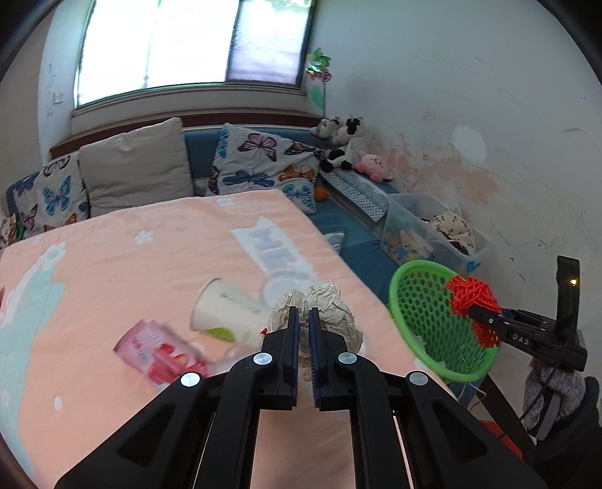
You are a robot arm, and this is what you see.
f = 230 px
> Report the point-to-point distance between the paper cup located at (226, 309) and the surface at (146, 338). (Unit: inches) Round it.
Just about 4 inches.
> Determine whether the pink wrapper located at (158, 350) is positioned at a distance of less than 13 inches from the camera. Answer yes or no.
yes
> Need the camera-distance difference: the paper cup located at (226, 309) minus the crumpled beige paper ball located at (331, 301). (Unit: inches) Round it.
It's 4 inches deeper.
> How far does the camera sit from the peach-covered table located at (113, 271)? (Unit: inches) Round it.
I'd estimate 12 inches.
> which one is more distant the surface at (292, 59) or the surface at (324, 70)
The more distant is the surface at (292, 59).
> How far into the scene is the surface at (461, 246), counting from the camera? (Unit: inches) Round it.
About 28 inches.
